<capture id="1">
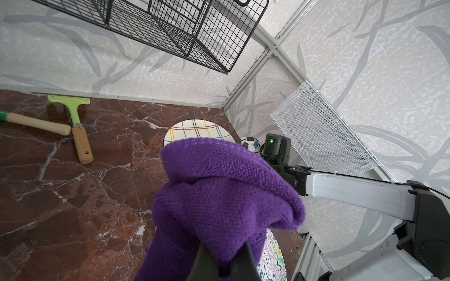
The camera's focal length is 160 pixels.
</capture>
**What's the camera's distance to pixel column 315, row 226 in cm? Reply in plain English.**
Approximately 70 cm.

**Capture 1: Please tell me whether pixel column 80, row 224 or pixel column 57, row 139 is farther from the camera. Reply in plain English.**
It would be pixel column 57, row 139.

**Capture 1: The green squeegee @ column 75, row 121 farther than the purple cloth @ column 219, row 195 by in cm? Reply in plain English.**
Looks like 28 cm.

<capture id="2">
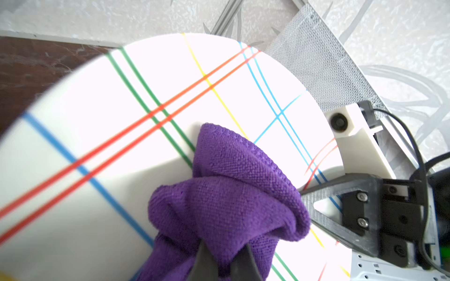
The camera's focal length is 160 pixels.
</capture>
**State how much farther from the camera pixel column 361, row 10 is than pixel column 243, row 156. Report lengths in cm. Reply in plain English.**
That's about 36 cm.

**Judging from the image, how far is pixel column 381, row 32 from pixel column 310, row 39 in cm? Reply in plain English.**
Roughly 17 cm in a straight line.

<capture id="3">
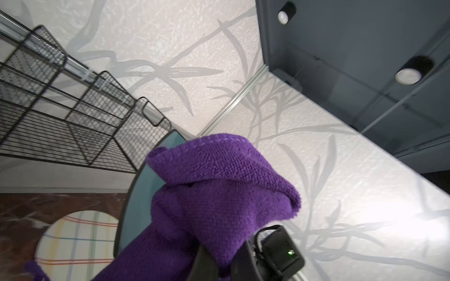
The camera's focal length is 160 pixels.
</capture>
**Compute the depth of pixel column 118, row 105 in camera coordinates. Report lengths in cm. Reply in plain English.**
50 cm.

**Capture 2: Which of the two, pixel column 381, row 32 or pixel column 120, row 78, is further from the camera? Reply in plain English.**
Pixel column 381, row 32, I'd say.

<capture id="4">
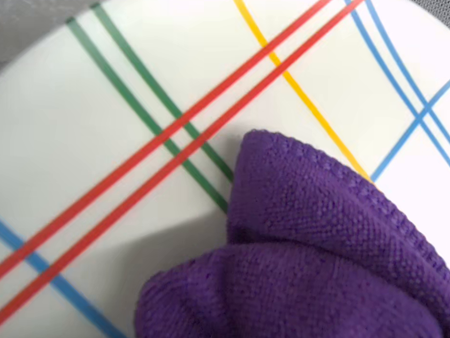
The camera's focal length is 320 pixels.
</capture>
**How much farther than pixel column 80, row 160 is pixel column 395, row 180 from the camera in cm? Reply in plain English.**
Pixel column 395, row 180 sits 3 cm further back.

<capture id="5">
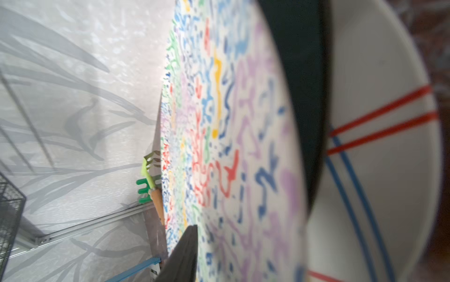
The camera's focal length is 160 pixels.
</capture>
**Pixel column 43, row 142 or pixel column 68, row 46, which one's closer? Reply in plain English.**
The closer one is pixel column 68, row 46.

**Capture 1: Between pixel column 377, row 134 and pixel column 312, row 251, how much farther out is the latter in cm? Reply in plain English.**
Around 10 cm, I think.

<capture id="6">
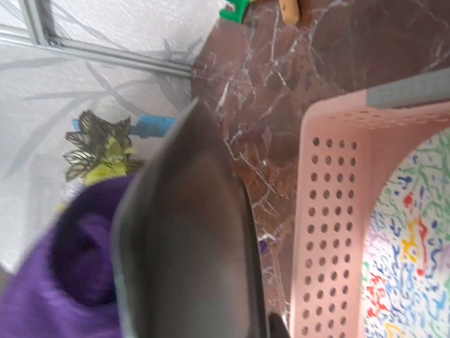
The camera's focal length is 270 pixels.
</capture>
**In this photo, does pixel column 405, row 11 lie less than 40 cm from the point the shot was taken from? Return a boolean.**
True

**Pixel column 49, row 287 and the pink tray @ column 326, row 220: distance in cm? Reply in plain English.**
Around 21 cm, point to point.

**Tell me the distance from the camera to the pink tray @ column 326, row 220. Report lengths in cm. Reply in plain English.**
It's 25 cm away.

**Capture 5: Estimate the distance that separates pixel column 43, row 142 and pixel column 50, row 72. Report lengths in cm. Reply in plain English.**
That's roughly 17 cm.

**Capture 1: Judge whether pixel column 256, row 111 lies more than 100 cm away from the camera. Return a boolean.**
False

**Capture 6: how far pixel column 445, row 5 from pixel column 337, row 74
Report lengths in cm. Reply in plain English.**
Looks like 11 cm.

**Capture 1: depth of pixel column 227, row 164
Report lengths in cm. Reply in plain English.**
I'd say 8 cm.

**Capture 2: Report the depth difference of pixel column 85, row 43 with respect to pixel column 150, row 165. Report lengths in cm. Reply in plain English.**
Pixel column 85, row 43 is farther by 31 cm.

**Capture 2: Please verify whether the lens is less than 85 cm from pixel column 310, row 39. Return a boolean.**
True

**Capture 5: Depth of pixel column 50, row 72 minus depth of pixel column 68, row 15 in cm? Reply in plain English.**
Looks like 4 cm.

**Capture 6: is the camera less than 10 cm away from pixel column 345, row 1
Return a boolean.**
False

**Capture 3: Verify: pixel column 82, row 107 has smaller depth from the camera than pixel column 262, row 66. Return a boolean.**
True

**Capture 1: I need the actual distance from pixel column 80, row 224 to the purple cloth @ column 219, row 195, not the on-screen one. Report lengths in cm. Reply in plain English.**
About 36 cm apart.

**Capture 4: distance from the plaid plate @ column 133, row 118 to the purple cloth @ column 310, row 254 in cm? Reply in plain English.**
~6 cm

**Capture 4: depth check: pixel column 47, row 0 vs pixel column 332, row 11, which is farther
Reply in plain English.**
Pixel column 47, row 0 lies farther out.

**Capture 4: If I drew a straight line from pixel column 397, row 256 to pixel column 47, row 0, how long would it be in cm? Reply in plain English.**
Close to 58 cm.

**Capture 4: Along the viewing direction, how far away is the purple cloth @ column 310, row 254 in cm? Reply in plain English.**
Its depth is about 8 cm.

